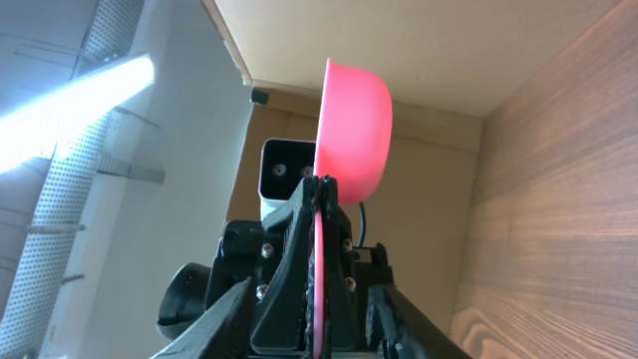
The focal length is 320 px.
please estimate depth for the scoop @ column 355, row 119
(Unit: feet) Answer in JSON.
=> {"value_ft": 0.4}
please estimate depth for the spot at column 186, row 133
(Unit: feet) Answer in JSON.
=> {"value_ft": 7.5}
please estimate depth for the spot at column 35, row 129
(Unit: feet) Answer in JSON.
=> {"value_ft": 4.4}
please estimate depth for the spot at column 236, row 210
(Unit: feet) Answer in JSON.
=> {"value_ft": 3.5}
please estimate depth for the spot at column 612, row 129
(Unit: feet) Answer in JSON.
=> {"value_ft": 1.5}
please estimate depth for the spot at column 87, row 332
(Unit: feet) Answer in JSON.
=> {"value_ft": 7.3}
